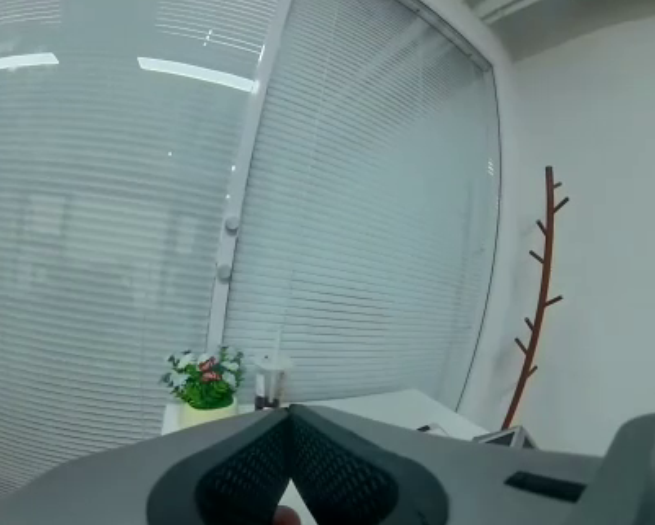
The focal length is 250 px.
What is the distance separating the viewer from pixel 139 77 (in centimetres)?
39.4

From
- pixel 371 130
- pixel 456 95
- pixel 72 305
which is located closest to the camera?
pixel 72 305

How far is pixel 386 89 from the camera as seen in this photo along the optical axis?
0.722 meters

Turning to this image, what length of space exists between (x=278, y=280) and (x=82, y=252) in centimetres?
45.4

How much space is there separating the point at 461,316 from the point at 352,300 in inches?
22.11

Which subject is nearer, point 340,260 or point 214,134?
point 214,134

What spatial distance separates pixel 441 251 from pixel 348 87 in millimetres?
614

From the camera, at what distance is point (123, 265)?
1.368ft

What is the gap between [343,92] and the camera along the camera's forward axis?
64.9 cm

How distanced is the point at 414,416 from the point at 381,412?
0.318 ft

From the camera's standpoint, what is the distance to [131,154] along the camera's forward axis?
1.343 feet

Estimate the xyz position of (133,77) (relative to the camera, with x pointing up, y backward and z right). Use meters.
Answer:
(0.434, -0.387, -0.419)

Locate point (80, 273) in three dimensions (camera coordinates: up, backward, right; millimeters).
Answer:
(-14, -371, -517)

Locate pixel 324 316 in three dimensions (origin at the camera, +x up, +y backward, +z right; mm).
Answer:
(-145, -655, -7)

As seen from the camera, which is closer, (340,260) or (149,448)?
(149,448)

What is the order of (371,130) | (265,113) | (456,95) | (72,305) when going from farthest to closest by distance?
(456,95)
(371,130)
(265,113)
(72,305)

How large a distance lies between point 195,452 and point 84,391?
64.7 cm

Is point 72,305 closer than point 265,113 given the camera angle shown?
Yes

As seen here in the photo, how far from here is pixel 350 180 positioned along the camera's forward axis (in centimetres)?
66.9

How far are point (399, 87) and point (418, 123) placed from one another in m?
0.138

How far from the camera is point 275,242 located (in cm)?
58.1

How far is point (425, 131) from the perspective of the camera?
0.808 m

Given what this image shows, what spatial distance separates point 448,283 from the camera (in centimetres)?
89.5
